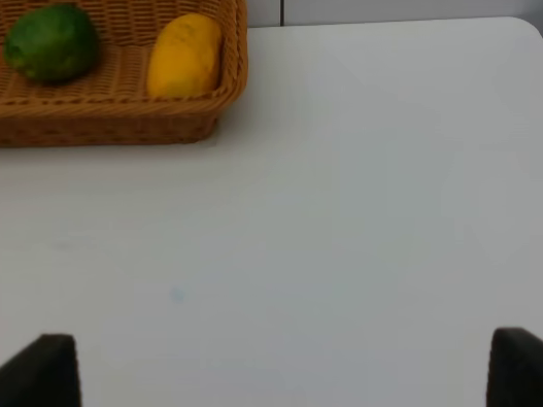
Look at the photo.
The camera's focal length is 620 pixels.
(1) Check if the point at <501, 56> is closer to camera than the point at <241, 47>.
Solution: no
(2) Is the point at <31, 403> less than 16 centimeters from the camera?
Solution: yes
(3) I'd like to know the distance between the point at <60, 224> and the point at <241, 47>. I need it in cm. Use a full sentence.
Solution: In the real scene, the point at <60, 224> and the point at <241, 47> are separated by 20.5 centimeters, point to point.
(4) Work out whether the point at <219, 321> or the point at <298, 76> is the more distant one. Use a full sentence.
Solution: Between the point at <219, 321> and the point at <298, 76>, the object deeper in the scene is the point at <298, 76>.
